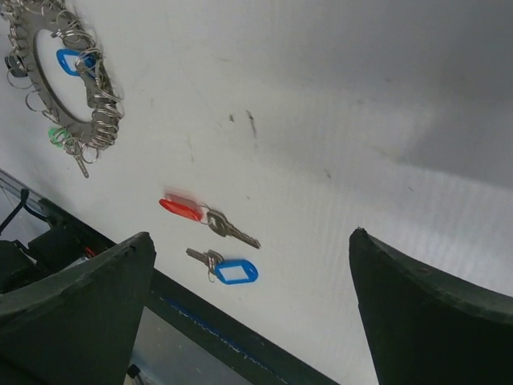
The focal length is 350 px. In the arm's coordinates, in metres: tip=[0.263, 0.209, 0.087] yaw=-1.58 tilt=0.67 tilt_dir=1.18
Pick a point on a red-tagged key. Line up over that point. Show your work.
Red-tagged key: at (194, 212)
Going straight down, the gripper lands at: (328, 163)
Gap right in the picture ≈ -0.113 m
Gap up in the picture ≈ -0.089 m
Picture right, in the arm's axes = (cos(yaw), sin(yaw)) = (cos(-1.58), sin(-1.58)) = (-0.009, -1.000)
Picture up, in the arm's axes = (-sin(yaw), cos(yaw)) = (1.000, -0.009)
Move = gap right × picture right + gap up × picture up = -0.113 × (-0.009, -1.000) + (-0.089) × (1.000, -0.009) = (-0.088, 0.114) m
New position = tip + move = (0.263, 0.209) + (-0.088, 0.114) = (0.175, 0.323) m
Distance to move = √((-0.088)² + 0.114²) = 0.144 m
Lined up before the move (within 0.02 m)? 0.144 ≥ 0.02, so no
